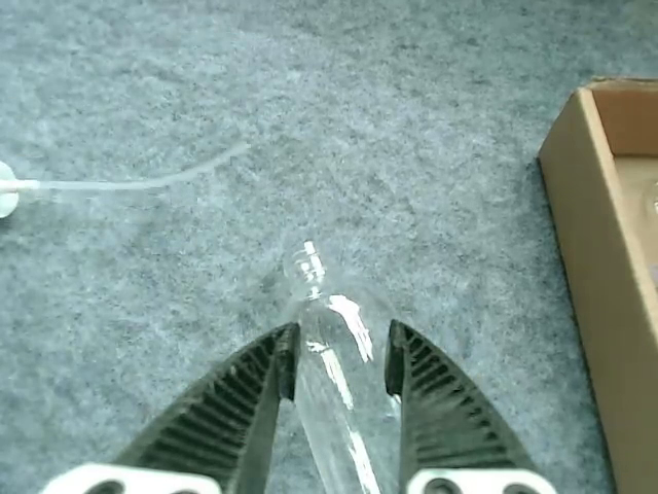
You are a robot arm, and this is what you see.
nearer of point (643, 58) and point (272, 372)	Point (272, 372).
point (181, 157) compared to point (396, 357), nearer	Point (396, 357).
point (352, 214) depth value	20 cm.
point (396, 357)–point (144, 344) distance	10 cm.
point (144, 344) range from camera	17 cm.
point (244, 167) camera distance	21 cm.
